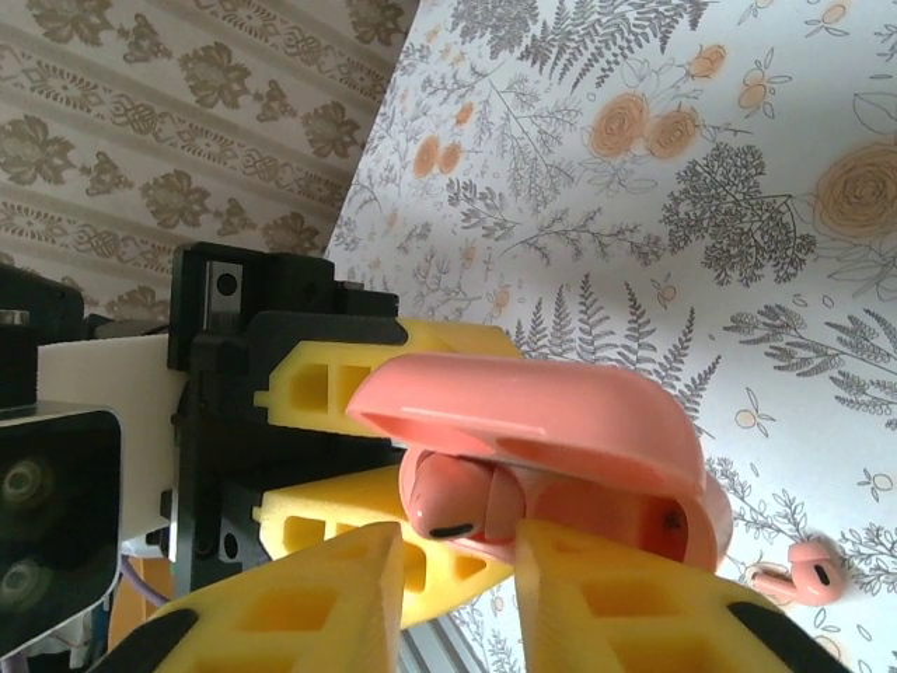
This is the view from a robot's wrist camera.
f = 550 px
How long do you think the earbud at pixel (459,498) is in millimetres?
=> about 20 mm
Do you know how wide the earbud at pixel (459,498) is in millimetres?
=> about 14 mm
